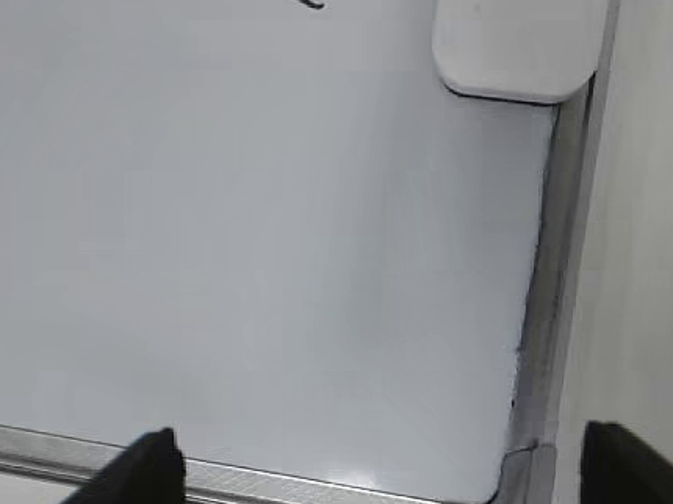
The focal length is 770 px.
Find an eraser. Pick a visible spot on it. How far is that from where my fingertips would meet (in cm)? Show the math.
Where the fingertips would meet: pixel (378, 478), depth: about 12.1 cm
Eraser: pixel (514, 33), depth: about 30.4 cm
Ahead = object depth - fingertip depth = 30.4 - 12.1 = 18.3 cm
Right of the fingertips: about 5.2 cm
Down from the fingertips: about -13.7 cm
Straight-line distance = sqrt(ahead^2 + right^2 + down^2) = sqrt(18.3^2 + 5.2^2 + (-13.7)^2) = 23.4 cm
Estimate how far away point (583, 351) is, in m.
0.308
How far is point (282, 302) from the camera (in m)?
0.310
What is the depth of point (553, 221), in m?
0.303
